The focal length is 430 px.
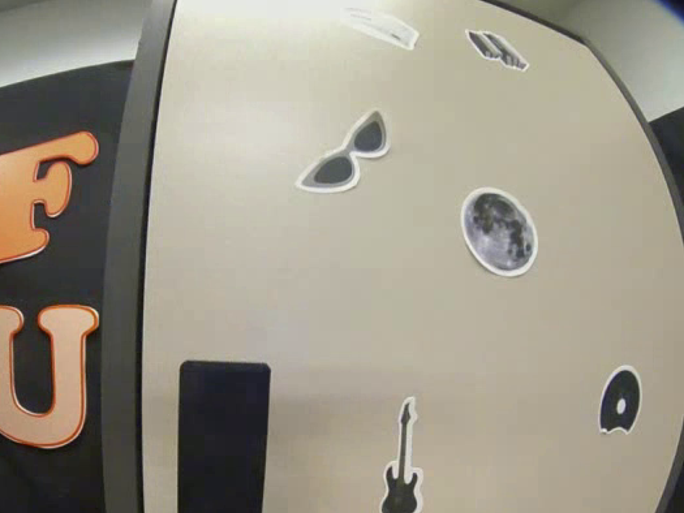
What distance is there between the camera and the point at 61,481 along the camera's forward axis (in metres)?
0.56

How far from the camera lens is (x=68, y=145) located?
28.82 inches

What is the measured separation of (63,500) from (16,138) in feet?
2.95

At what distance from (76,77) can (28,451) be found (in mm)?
960

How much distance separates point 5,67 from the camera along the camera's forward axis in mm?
780

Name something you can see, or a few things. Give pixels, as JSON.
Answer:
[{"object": "dark disc", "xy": [619, 401]}]

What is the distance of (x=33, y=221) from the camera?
0.68m

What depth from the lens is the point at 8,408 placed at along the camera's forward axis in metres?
0.57

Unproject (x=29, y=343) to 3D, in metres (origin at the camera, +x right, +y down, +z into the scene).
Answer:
(-0.572, 0.160, 0.620)

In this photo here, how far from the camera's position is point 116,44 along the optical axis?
0.87 meters

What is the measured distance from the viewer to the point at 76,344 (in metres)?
0.64

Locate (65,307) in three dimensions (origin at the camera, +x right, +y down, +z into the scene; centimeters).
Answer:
(-49.5, 8.8, 65.3)

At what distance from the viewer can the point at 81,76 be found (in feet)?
2.58
